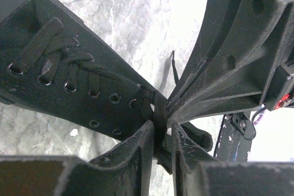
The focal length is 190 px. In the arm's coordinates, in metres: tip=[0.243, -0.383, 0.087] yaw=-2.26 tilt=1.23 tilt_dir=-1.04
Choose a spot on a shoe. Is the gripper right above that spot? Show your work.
Shoe: at (71, 98)
Where the gripper would land: (112, 128)
Gap right in the image ≈ -0.057 m
Gap up in the image ≈ 0.017 m
Image right, in the arm's axes = (cos(yaw), sin(yaw)) = (cos(-2.26), sin(-2.26)) = (-0.636, -0.772)
Image up, in the arm's axes = (-sin(yaw), cos(yaw)) = (0.772, -0.636)
Move = gap right × image right + gap up × image up = -0.057 × (-0.636, -0.772) + 0.017 × (0.772, -0.636) = (0.049, 0.033) m
Target = tip + move = (0.243, -0.383) + (0.049, 0.033) = (0.292, -0.350) m
Distance to move = √(0.049² + 0.033²) = 0.059 m
Lined up (within 0.02 m)? 0.059 ≥ 0.02, so no
